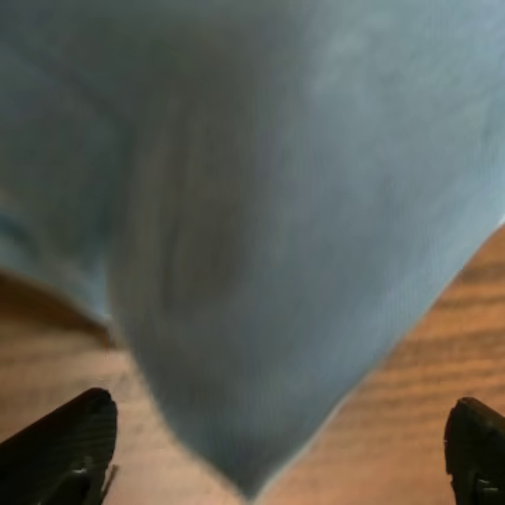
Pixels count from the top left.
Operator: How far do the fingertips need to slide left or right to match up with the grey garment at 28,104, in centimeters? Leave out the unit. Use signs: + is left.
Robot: +3.7
